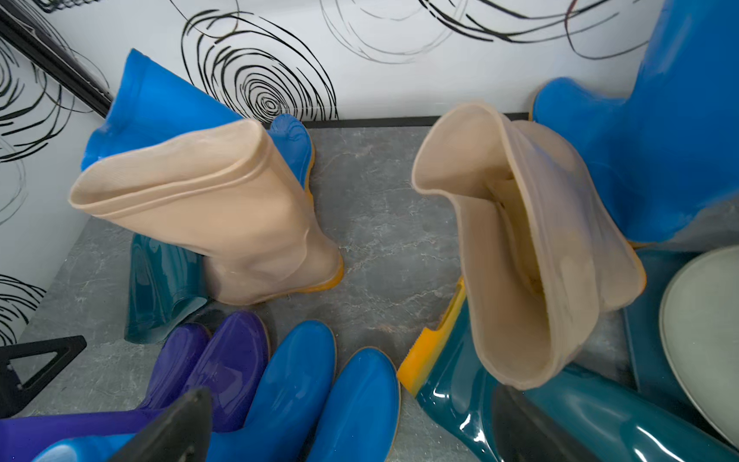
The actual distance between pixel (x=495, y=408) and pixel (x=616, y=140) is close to 0.362 metres.
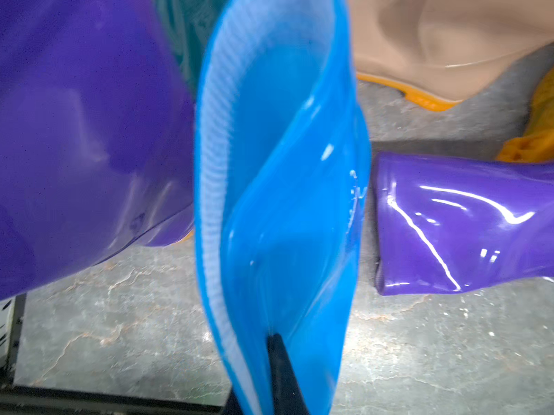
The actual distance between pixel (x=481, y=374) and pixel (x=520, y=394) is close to 0.053 metres.
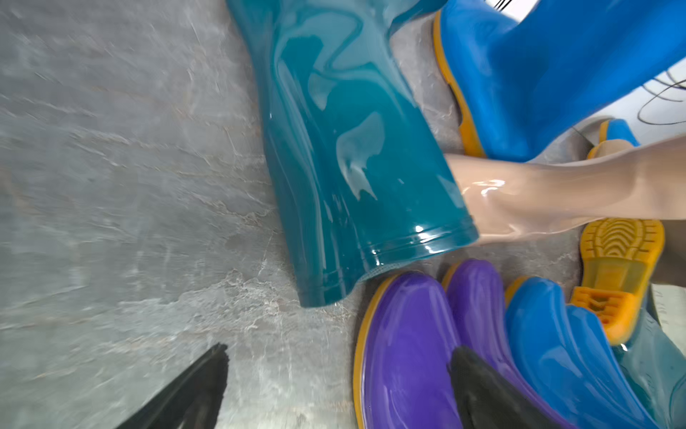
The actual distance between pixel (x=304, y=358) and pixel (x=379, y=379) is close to 0.058 metres.
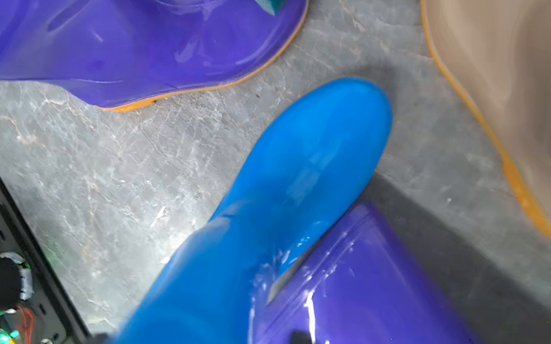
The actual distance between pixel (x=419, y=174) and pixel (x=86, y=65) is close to 0.273 metres.
